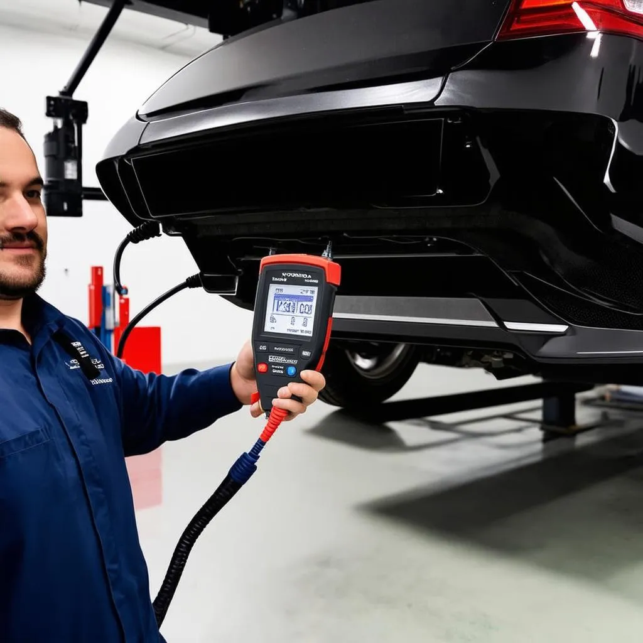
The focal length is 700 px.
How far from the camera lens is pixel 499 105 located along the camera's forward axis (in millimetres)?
1067

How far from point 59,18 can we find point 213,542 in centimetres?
414

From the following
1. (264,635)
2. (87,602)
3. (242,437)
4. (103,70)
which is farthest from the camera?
(103,70)

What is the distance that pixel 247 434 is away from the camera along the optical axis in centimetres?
280

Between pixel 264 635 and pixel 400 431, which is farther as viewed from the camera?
pixel 400 431

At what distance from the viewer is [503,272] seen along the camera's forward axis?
1.27 meters

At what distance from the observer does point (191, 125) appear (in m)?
1.44

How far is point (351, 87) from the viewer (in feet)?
4.00

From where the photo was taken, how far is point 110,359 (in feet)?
3.35

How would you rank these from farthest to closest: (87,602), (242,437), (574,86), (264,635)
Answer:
(242,437) > (264,635) > (574,86) > (87,602)

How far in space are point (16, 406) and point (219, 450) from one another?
5.85 feet

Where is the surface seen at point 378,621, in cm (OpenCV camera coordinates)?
(11, 56, 129)

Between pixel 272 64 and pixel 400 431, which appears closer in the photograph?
pixel 272 64

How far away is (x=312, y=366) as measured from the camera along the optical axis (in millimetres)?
920

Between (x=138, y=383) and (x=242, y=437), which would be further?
(x=242, y=437)

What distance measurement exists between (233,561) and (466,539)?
565 mm

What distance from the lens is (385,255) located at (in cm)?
145

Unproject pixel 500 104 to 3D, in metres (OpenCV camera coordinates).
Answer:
(0.27, -0.33, 1.07)

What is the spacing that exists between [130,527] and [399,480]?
4.51 ft

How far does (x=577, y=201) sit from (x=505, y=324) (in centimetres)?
29

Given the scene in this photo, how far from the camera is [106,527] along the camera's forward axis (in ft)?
2.70

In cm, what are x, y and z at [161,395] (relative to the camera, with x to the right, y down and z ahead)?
(-25, 12, 109)

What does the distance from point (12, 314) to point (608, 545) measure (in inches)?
57.0
